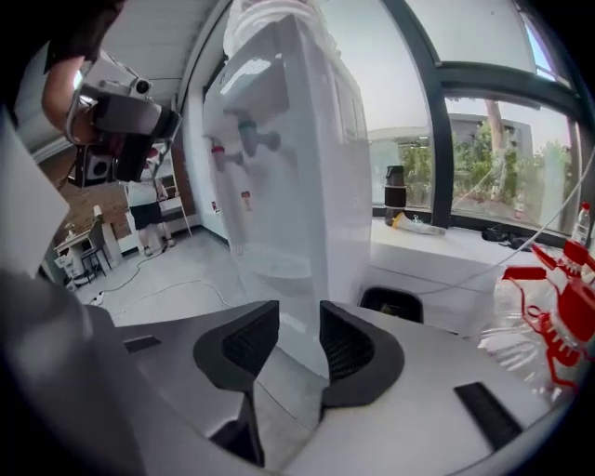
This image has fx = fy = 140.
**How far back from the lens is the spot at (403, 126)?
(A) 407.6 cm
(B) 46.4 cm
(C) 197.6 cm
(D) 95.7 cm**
B

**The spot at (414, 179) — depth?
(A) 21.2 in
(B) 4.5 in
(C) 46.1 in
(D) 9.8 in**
A

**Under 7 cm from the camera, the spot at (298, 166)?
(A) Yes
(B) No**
B

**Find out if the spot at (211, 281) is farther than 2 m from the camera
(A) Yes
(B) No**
B

